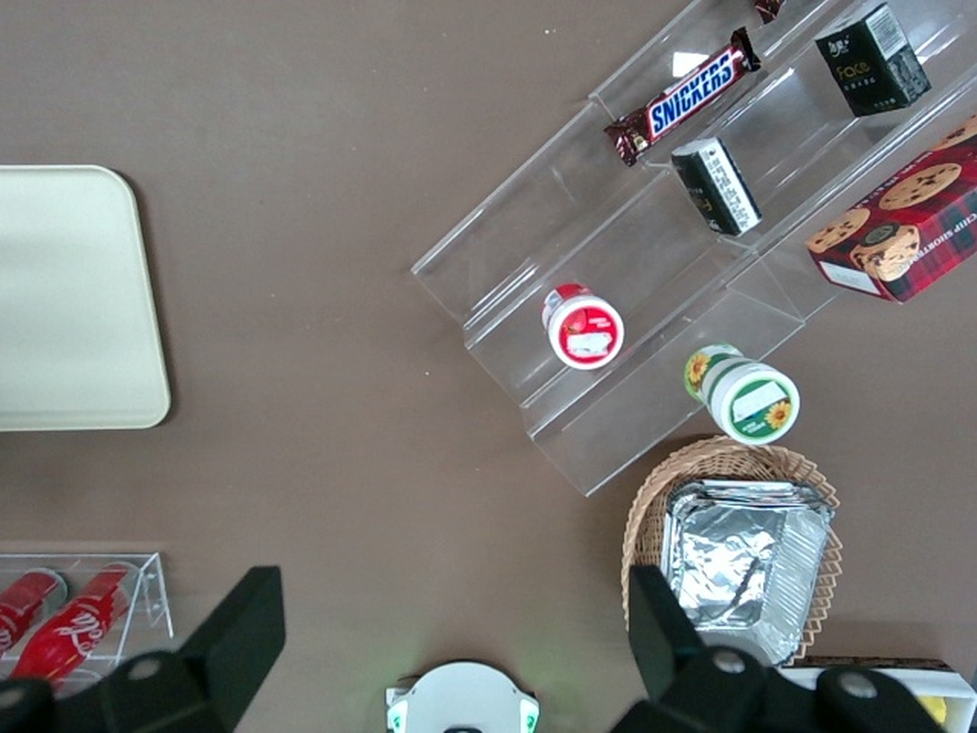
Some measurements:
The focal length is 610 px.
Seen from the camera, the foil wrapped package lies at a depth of 0.660 m.
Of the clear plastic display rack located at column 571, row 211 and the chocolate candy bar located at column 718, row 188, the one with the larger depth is the clear plastic display rack.
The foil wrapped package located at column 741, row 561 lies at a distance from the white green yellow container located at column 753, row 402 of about 0.356 m.
